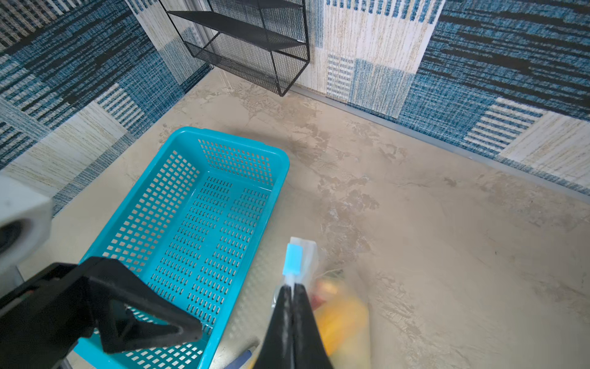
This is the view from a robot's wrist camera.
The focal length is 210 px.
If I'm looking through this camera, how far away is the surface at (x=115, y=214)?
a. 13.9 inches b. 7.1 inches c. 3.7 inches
a

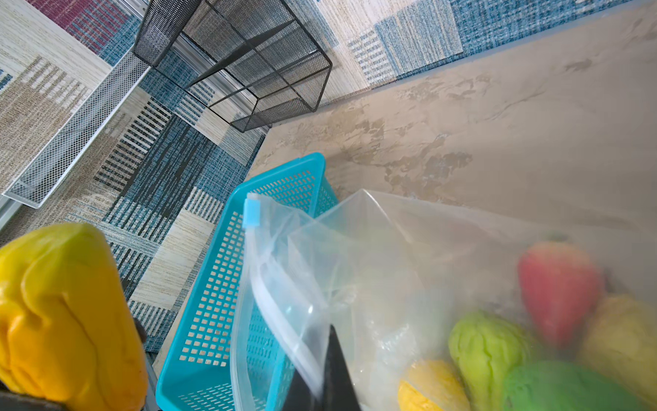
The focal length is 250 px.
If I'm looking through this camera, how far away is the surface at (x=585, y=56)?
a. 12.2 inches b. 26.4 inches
a

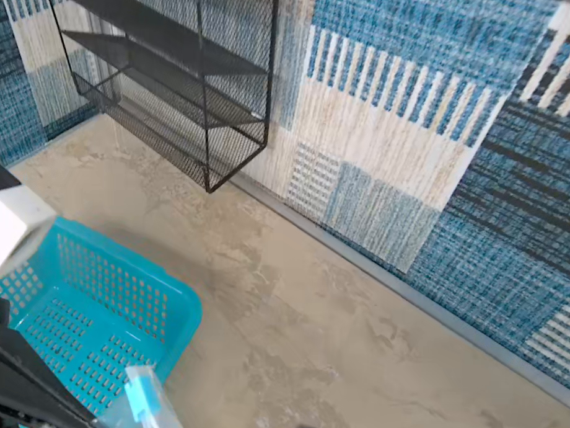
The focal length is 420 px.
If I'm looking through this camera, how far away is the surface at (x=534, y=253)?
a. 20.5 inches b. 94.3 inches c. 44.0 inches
a

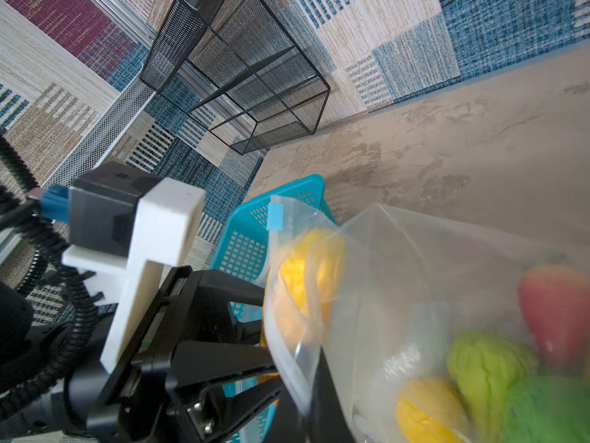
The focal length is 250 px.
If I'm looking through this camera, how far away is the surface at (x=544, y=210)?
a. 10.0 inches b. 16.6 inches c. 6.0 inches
a

